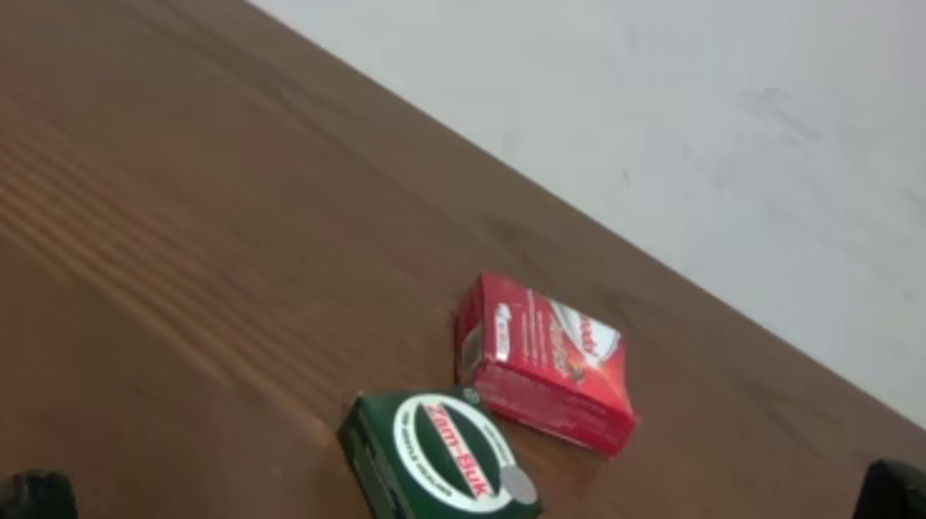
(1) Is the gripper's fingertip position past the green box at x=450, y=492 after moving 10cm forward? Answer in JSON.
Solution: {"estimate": false}
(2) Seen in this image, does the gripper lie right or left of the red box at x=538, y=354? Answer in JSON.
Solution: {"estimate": "left"}
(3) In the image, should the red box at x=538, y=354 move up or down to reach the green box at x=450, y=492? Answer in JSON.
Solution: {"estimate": "down"}
